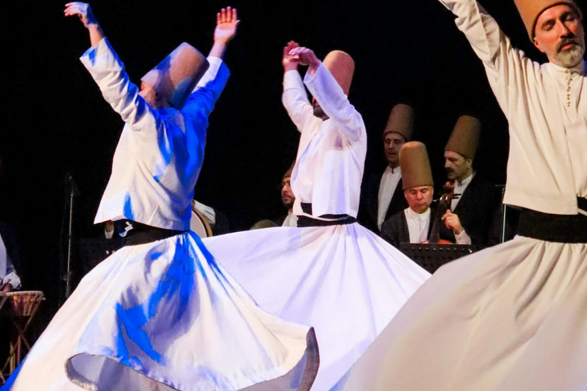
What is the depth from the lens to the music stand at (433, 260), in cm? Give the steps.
Edges: (399, 245), (479, 248)
Actual size parallel to the image plane ≈ 42.0 cm
Size in the image = sqrt((479 - 399)^2 + (248 - 245)^2) = 80 px
Focal length ≈ 1480 px
Depth = focal length * actual size / size in the image = 1480 * 42.0 / 80 = 777.0 cm
